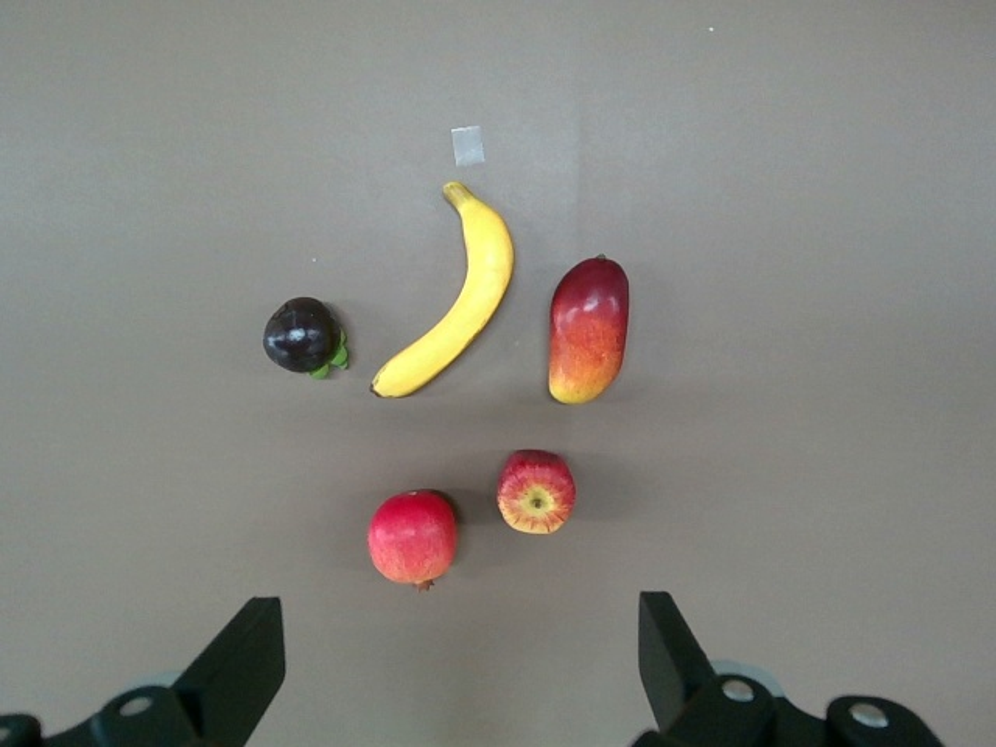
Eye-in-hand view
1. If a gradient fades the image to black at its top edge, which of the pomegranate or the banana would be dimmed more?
The banana.
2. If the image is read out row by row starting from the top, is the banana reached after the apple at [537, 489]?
No.
